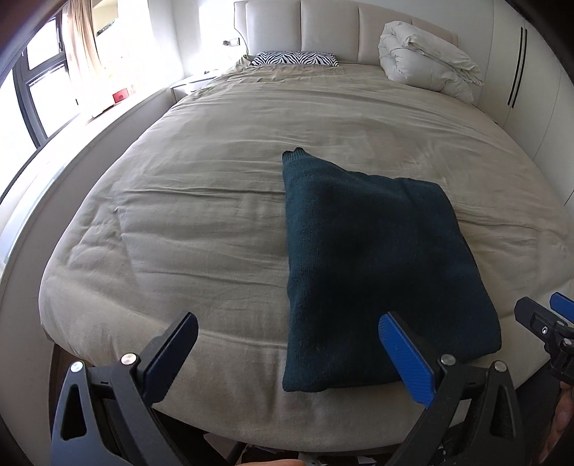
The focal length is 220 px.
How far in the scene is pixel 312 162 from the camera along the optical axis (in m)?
0.274

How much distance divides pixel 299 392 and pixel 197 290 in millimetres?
147

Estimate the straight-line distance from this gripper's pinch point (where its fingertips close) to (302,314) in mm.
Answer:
33

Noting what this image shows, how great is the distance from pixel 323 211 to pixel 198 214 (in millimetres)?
171

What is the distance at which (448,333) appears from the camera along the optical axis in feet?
0.488

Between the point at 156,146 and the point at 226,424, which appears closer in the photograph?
the point at 226,424

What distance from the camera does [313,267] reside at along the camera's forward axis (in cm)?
17.6

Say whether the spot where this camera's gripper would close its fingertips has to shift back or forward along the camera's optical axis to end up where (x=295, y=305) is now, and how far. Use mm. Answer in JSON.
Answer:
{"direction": "forward", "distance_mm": 34}

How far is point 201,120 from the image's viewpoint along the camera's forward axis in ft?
1.614

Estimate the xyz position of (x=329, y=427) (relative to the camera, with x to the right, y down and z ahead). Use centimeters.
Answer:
(3.7, 15.6, 14.1)

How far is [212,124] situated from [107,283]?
43.5cm

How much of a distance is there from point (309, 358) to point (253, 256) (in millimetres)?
136

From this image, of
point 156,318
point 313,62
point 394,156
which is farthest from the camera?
point 313,62

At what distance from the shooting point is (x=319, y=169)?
261 millimetres

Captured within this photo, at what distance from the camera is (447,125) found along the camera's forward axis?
52.2cm

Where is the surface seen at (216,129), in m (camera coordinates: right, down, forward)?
(-0.165, -0.275, 0.444)

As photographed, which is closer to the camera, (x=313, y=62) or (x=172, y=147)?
(x=172, y=147)

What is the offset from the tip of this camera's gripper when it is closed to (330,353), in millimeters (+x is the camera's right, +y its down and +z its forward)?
(31, 40, 11)

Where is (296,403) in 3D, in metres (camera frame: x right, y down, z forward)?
(0.009, 0.136, 0.157)

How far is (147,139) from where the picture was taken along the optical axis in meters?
0.465

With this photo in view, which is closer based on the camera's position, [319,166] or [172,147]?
[319,166]

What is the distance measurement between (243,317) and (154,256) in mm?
145

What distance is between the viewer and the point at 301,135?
0.411m

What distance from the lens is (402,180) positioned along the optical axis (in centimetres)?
26.4

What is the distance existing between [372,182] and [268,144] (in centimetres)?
21.9

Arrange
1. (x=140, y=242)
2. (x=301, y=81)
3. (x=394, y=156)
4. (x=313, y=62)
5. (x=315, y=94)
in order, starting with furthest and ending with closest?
(x=313, y=62) → (x=301, y=81) → (x=315, y=94) → (x=394, y=156) → (x=140, y=242)

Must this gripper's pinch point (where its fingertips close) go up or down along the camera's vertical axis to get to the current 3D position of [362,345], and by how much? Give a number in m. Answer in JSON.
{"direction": "down", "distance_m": 0.039}
